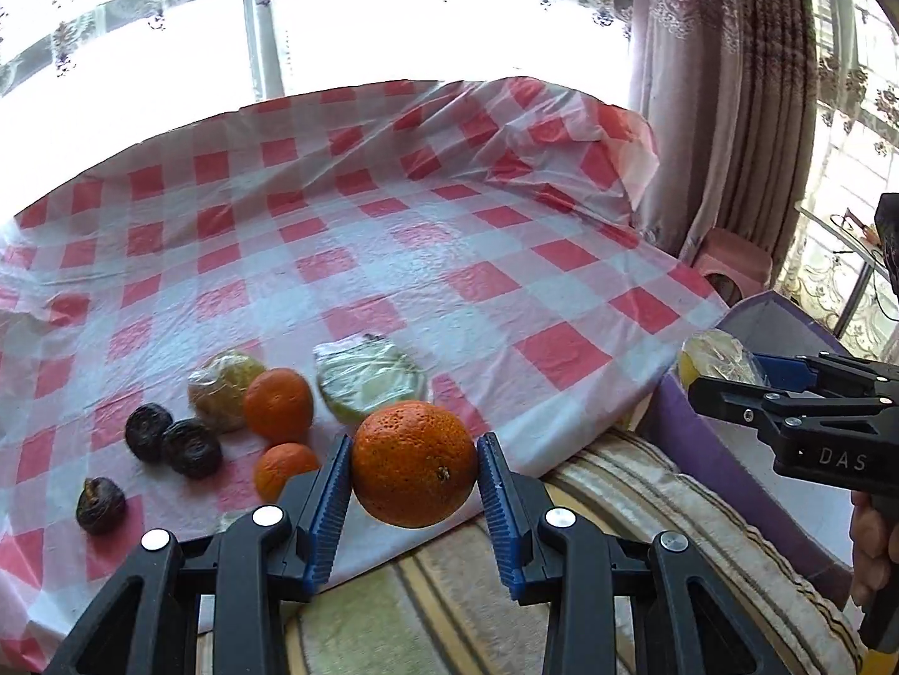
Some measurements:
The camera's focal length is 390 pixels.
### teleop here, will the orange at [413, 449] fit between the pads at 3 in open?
yes

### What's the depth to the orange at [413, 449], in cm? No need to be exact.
roughly 11 cm

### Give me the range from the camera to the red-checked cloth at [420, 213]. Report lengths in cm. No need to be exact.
roughly 48 cm

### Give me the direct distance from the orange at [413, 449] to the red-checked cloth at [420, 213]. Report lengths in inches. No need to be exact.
roughly 17 in

